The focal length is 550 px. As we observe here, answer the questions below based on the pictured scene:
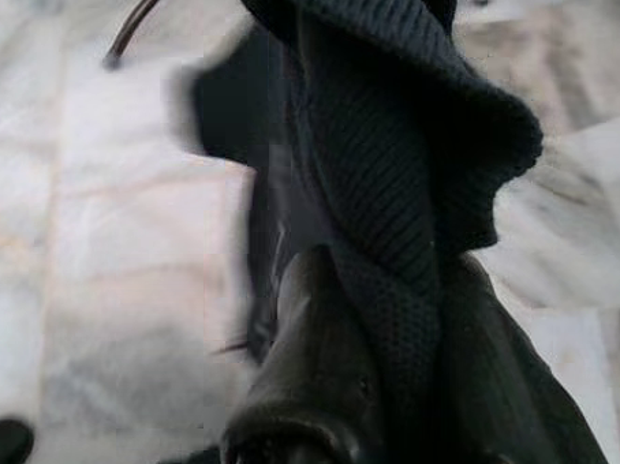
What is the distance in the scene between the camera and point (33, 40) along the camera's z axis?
935 mm

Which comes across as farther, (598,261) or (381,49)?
(598,261)

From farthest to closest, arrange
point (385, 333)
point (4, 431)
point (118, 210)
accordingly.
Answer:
point (118, 210) → point (4, 431) → point (385, 333)

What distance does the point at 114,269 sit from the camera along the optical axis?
776mm

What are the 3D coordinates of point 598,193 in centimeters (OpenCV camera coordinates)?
(52.9, -7.2, 101.4)

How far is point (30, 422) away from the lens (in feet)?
2.17

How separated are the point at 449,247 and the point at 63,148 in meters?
0.89

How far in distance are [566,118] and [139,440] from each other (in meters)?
0.96

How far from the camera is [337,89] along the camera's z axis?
63 mm

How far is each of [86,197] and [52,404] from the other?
30.8 cm

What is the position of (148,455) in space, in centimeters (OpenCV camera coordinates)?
(-20.0, 27.6, 67.0)

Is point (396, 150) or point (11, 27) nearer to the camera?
point (396, 150)

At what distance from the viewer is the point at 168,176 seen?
864 mm

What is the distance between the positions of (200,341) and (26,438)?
0.24 metres

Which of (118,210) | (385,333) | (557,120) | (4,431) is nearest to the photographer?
(385,333)

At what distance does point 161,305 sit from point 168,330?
40 millimetres

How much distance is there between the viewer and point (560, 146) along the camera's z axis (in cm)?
105.4

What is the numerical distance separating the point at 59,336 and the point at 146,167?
294mm

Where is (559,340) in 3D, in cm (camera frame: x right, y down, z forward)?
(38.8, 16.9, 86.4)

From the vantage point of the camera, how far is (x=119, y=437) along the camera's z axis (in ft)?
2.21

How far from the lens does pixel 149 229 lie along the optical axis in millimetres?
816

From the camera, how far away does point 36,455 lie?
0.65 meters

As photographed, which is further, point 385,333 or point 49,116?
point 49,116
